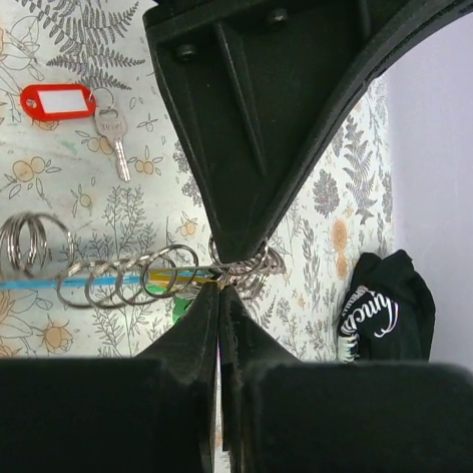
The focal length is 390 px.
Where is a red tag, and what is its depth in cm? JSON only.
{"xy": [47, 102], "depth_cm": 23.9}
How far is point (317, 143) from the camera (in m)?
0.122
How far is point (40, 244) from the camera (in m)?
0.238
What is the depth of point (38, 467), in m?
0.029
